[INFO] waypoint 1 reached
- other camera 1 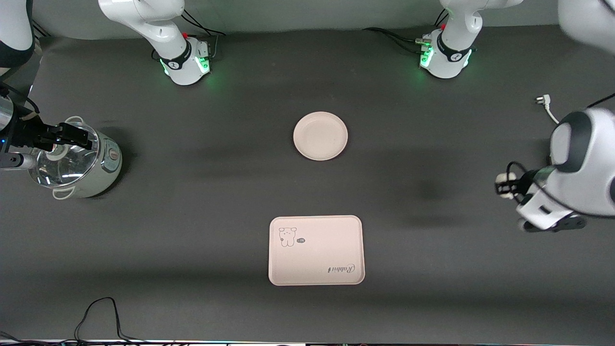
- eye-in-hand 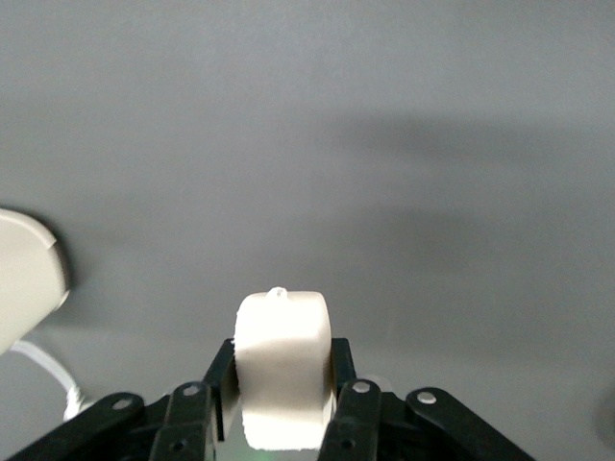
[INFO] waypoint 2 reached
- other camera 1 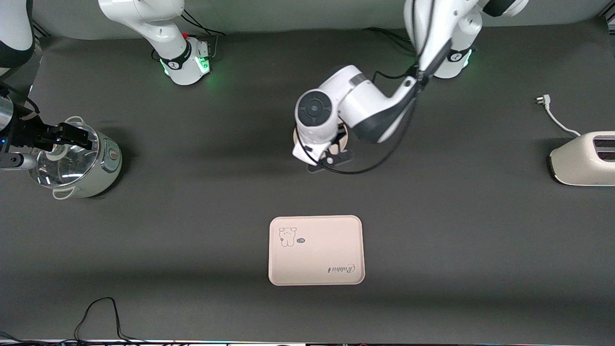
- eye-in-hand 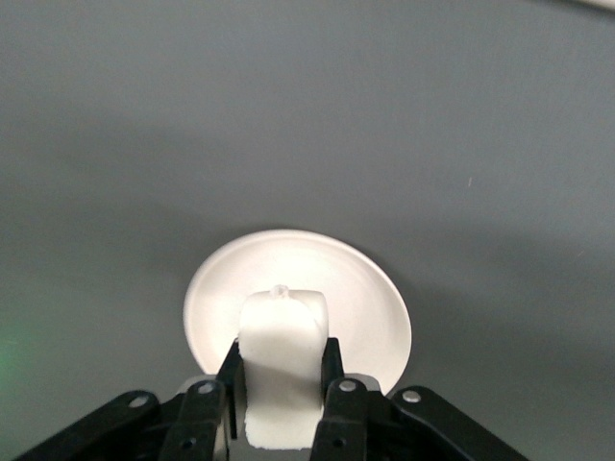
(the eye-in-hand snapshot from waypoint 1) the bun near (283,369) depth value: 14 centimetres
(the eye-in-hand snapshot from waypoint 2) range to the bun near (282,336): 14 centimetres
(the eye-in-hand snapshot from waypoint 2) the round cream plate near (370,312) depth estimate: 33 centimetres
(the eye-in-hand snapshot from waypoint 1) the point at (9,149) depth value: 39 centimetres
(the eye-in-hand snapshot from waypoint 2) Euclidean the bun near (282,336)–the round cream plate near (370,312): 21 centimetres
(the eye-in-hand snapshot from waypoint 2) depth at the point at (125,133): 30 centimetres
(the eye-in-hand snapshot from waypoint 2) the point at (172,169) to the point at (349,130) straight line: 15 centimetres
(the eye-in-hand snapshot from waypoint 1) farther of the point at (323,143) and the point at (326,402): the point at (323,143)
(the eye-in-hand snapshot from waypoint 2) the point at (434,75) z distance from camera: 26 centimetres
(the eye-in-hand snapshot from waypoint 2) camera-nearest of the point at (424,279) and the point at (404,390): the point at (404,390)
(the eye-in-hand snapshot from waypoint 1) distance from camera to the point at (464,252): 40 centimetres
